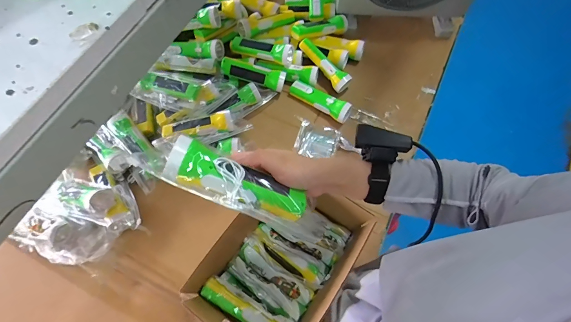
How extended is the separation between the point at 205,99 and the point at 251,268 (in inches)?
16.51

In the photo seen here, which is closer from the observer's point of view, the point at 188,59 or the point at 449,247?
the point at 449,247

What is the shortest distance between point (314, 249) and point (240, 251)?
0.146 m

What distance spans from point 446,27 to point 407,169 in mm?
718

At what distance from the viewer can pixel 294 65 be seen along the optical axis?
820 millimetres

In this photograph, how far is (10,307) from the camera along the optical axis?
0.641m

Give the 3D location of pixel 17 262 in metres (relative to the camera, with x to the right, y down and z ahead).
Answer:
(-0.582, 0.220, 0.670)

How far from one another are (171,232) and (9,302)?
35.0 cm

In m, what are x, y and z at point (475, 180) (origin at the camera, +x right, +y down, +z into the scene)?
(0.227, 0.024, 0.369)

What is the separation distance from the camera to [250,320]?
0.512 m

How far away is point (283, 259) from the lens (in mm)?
618

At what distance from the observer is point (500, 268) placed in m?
0.229

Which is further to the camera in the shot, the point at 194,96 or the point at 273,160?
the point at 194,96

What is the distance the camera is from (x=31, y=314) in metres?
0.632

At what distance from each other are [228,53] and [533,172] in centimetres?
169.5

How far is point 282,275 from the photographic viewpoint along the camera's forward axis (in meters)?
0.588

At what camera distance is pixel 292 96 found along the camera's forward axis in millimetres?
823

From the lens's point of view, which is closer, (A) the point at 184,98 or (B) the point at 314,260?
(B) the point at 314,260

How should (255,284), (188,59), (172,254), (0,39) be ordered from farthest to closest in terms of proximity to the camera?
1. (188,59)
2. (172,254)
3. (255,284)
4. (0,39)

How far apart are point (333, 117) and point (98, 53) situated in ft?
2.001

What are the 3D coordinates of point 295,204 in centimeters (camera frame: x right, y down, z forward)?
(1.2, 5.2, 36.5)

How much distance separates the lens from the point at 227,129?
0.742 metres

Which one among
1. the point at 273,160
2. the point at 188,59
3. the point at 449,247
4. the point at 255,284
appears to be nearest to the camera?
the point at 449,247
